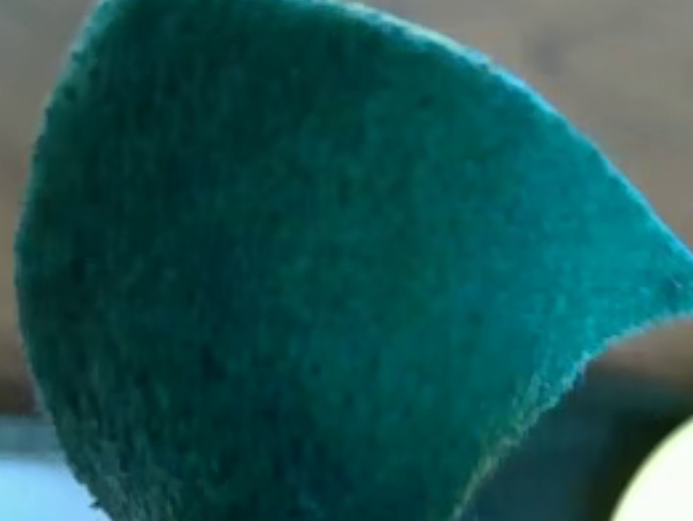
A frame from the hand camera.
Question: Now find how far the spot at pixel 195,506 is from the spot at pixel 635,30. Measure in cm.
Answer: 47.3 cm

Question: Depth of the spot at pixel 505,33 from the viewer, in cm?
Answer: 45.2 cm

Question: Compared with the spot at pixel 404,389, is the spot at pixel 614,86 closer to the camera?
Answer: no

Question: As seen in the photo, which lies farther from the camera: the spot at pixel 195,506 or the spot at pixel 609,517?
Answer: the spot at pixel 609,517

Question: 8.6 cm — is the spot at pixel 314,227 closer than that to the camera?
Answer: yes

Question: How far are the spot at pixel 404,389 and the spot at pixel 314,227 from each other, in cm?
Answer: 1.3 cm

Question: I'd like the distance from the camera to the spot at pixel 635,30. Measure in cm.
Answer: 48.2 cm

